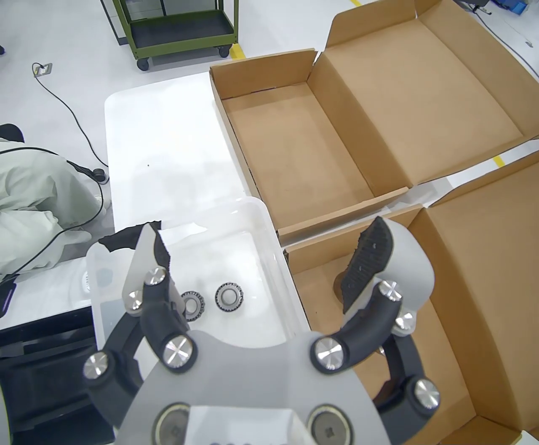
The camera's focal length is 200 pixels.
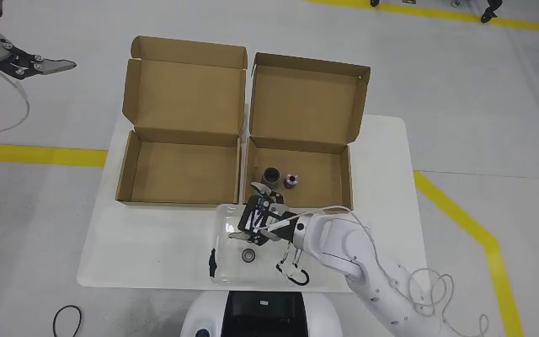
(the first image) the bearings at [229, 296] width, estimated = 4cm
